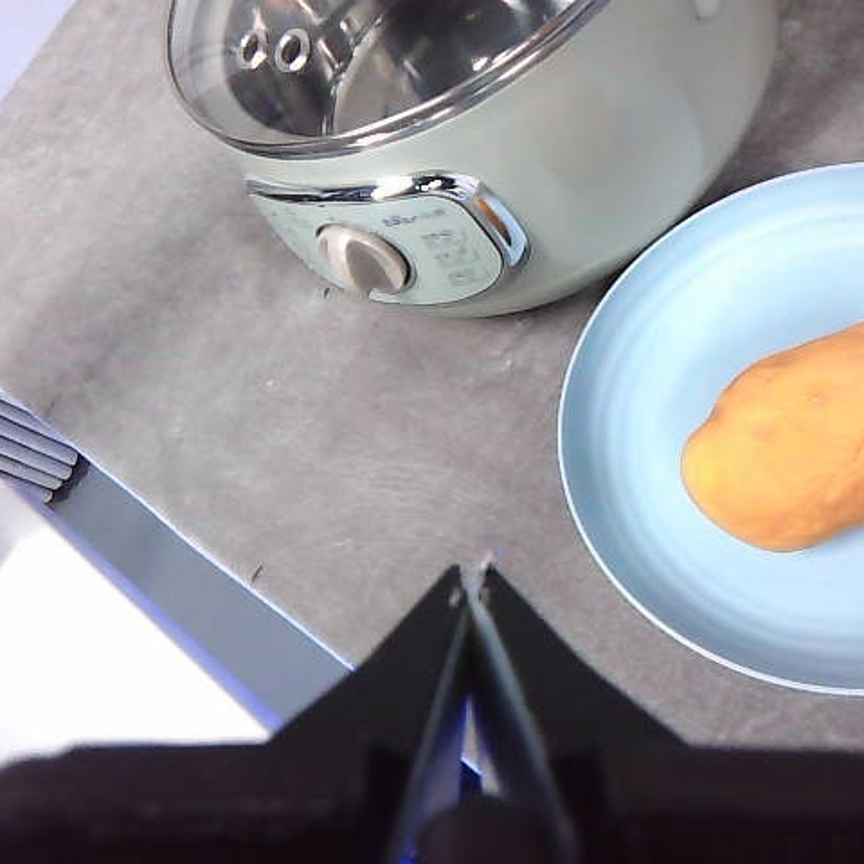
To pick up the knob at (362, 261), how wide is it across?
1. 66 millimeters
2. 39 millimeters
2

